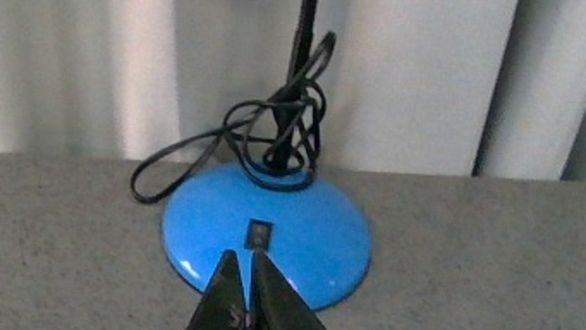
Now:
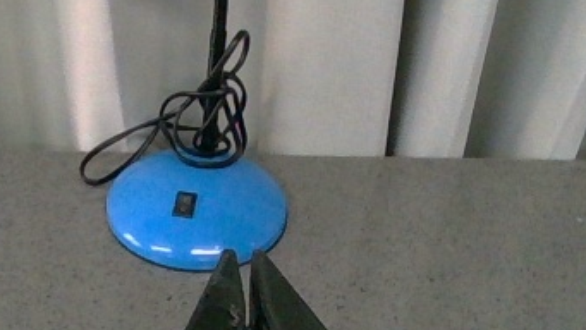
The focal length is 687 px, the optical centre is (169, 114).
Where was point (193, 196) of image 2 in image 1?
[268, 226]
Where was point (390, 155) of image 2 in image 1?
[478, 175]
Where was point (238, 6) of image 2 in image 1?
[326, 3]
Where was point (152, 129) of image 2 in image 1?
[213, 139]
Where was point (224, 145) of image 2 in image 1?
[296, 161]
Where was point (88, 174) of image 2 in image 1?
[139, 189]
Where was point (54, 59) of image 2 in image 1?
[100, 54]
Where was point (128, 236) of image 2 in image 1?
[187, 266]
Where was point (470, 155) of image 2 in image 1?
[567, 178]
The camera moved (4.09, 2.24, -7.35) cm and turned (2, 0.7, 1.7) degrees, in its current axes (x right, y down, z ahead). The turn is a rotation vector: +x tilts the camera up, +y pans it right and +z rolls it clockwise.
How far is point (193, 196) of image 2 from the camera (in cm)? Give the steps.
Match in image 1: (268, 226)
Lens distortion: small
Corrected for the turn = (268, 226) rotated by (-2, -0.7, -1.7) degrees = (264, 248)
Parallax in x = 264 − 193 = 71 px
Pixels from centre = 264 − 169 = 95 px
Depth = (focal length × move right − pixels from centre × move ahead) ÷ parallax = (687 × 4.09 − 95 × (-7.35)) ÷ 71 = (2809.83 − (-698.25)) ÷ 71 = 3508.08 ÷ 71 = 49.4 cm
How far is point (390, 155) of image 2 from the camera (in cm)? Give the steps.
Match in image 1: (478, 175)
Lens distortion: small
Corrected for the turn = (478, 175) rotated by (-2, -0.7, -1.7) degrees = (471, 190)
Parallax in x = 471 − 390 = 81 px
Pixels from centre = 471 − 169 = 302 px
Depth = (focal length × move right − pixels from centre × move ahead) ÷ parallax = (687 × 4.09 − 302 × (-7.35)) ÷ 81 = (2809.83 − (-2219.7)) ÷ 81 = 5029.53 ÷ 81 = 62.1 cm
